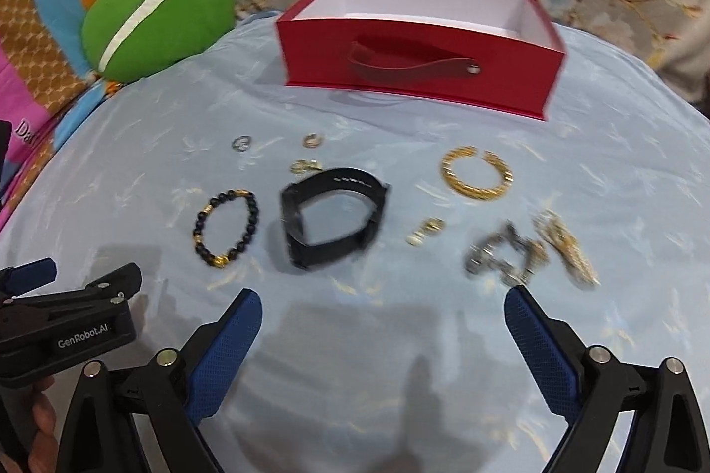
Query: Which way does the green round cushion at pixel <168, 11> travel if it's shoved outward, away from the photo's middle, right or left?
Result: left
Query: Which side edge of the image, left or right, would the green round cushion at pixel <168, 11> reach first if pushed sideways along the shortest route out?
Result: left
